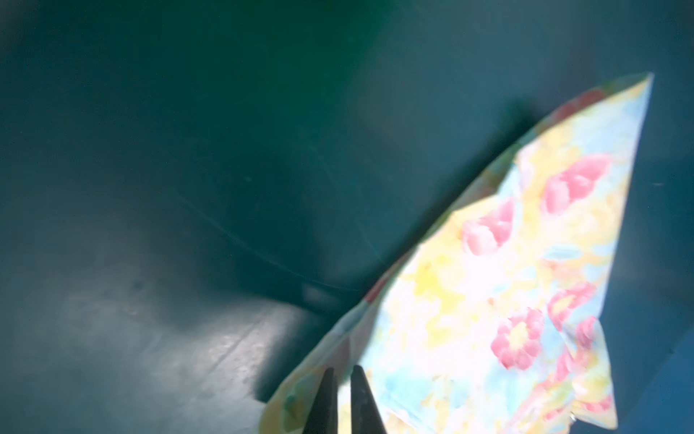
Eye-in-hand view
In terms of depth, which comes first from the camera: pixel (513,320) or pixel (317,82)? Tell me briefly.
Closer: pixel (317,82)

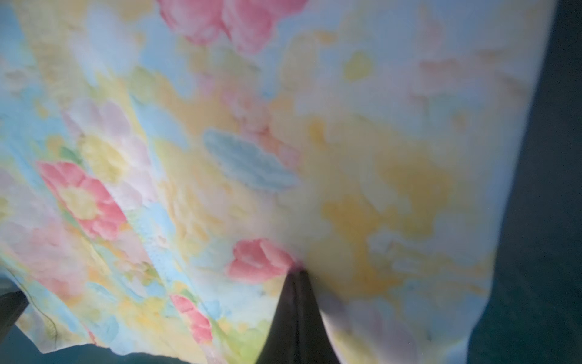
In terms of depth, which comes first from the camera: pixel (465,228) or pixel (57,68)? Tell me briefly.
Closer: pixel (465,228)

